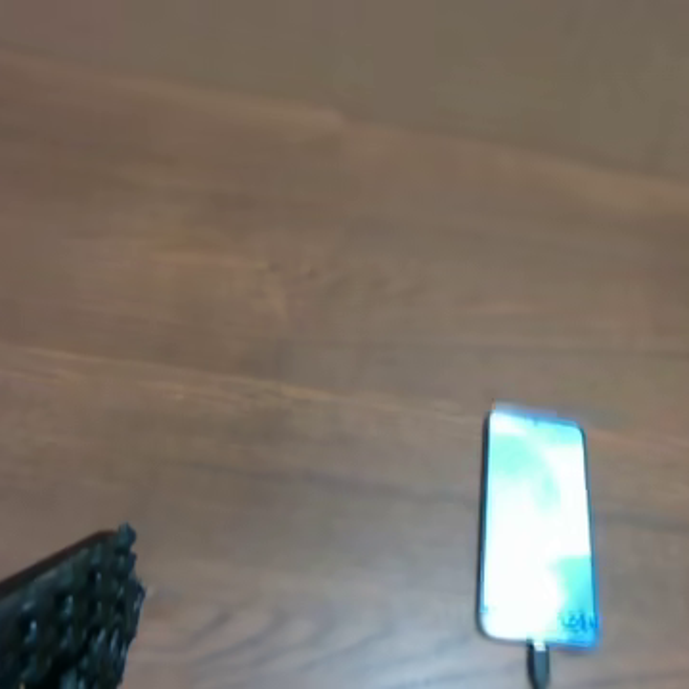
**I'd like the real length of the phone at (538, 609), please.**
16.3 centimeters.

